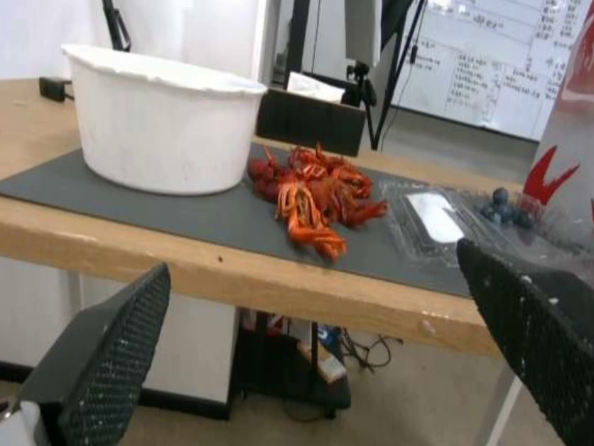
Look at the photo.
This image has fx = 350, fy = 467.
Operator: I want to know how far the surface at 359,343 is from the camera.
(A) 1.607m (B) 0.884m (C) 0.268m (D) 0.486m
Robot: A
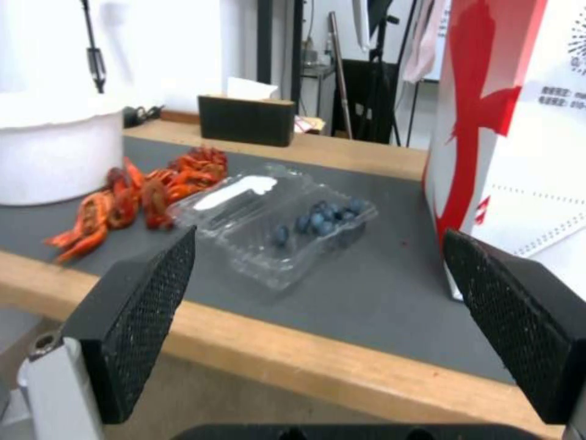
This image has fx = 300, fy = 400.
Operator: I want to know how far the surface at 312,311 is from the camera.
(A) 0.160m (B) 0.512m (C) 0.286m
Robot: C
